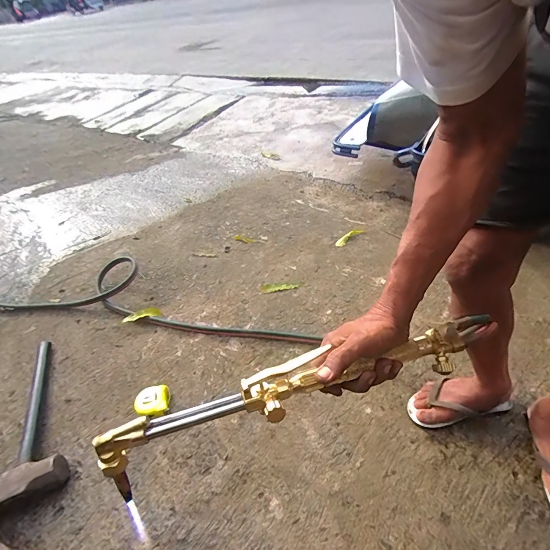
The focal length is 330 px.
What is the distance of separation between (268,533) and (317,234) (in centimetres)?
107.0

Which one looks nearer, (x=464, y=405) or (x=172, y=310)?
(x=464, y=405)

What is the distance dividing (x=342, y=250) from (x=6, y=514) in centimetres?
119.7

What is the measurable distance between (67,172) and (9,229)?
2.095ft

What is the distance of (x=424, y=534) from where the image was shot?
0.588 m

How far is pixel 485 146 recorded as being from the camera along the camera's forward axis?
1.141 feet

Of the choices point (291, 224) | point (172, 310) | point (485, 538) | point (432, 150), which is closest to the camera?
point (432, 150)

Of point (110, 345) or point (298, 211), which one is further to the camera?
point (298, 211)

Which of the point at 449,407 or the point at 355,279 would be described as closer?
the point at 449,407

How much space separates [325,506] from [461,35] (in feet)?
2.394

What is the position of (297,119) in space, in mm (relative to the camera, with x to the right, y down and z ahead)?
(167, -1148, 2407)

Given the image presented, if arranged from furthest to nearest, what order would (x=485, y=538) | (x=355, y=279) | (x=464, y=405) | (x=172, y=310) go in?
1. (x=355, y=279)
2. (x=172, y=310)
3. (x=464, y=405)
4. (x=485, y=538)

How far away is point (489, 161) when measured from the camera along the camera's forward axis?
35.3cm

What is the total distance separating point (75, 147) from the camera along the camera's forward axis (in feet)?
7.396

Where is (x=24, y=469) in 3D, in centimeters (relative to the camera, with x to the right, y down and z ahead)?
(-49.8, 38.8, 65.0)

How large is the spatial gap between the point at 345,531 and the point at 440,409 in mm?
320

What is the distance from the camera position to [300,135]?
2249 millimetres

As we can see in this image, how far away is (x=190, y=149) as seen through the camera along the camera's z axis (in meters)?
2.274

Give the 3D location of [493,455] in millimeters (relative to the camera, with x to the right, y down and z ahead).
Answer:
(458, 379, 684)

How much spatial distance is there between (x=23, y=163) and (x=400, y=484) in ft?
8.131

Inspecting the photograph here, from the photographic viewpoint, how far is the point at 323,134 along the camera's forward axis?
2.203 m

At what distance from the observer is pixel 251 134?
233.1 centimetres

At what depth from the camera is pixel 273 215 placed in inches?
61.68
